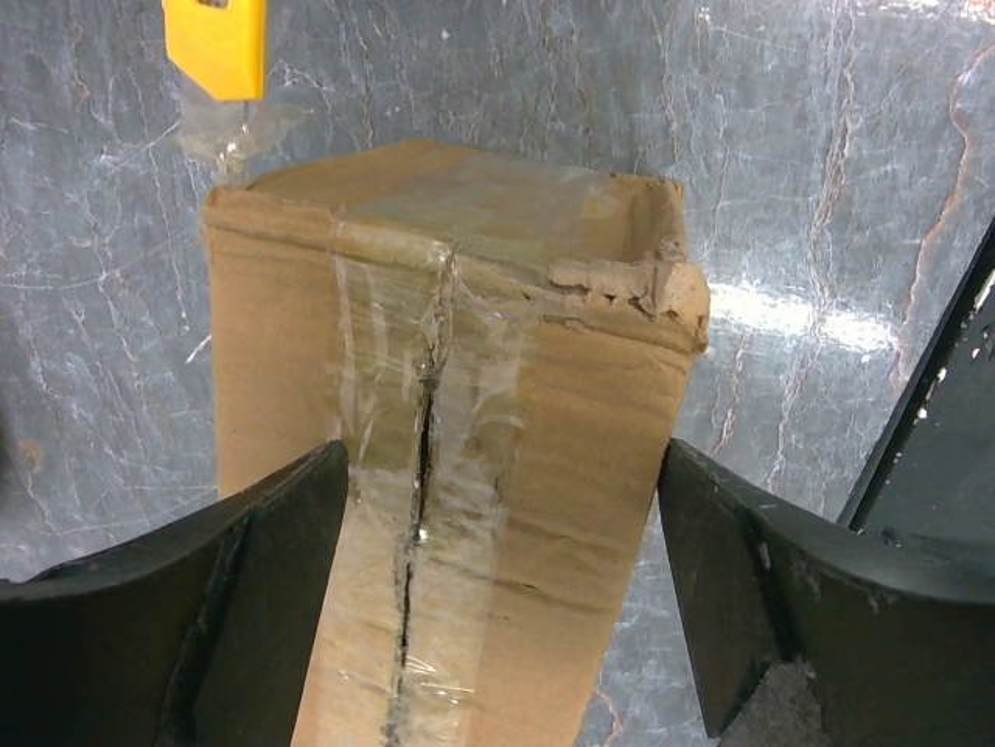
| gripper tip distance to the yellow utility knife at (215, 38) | 4.4 in |
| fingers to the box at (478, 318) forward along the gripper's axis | 0.3 in |
